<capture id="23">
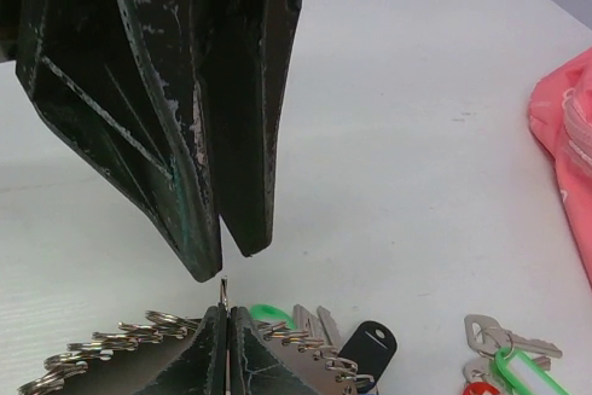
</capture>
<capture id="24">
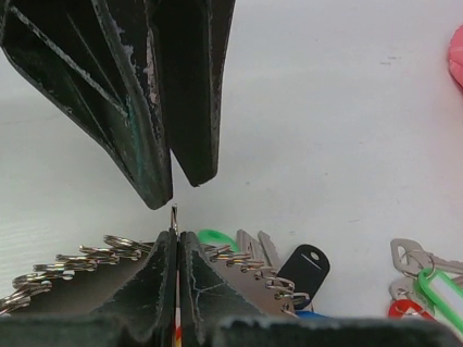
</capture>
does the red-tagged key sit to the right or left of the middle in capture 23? Right.
